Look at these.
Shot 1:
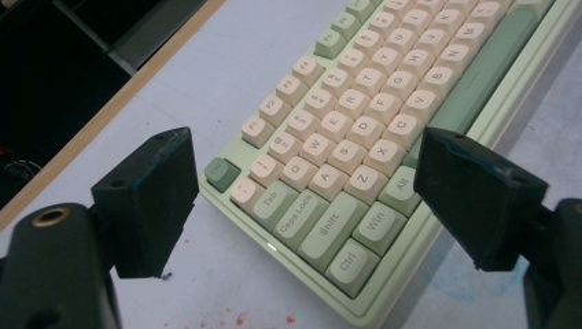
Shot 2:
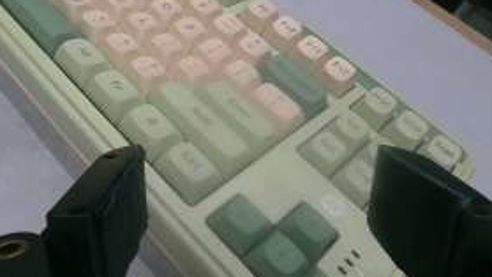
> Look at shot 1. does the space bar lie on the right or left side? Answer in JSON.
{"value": "right"}
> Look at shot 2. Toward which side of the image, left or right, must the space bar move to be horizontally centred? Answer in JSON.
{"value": "right"}
